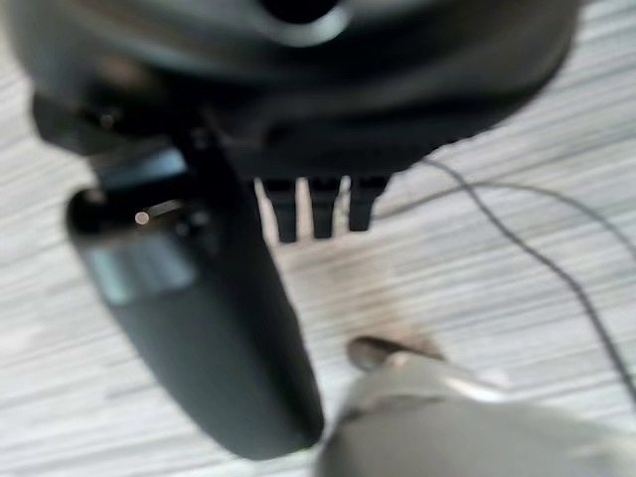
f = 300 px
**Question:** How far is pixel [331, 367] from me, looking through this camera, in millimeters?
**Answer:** I'd say 655mm.

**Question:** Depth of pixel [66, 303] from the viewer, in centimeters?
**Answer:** Pixel [66, 303] sits about 69.5cm away.

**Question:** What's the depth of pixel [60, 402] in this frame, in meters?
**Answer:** Roughly 0.788m.

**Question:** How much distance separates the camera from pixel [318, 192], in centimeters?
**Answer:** It's 13.3cm away.

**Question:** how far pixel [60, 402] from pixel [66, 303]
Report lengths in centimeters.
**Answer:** Roughly 31.2cm in a straight line.

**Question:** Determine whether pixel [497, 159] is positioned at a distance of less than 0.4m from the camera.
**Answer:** no

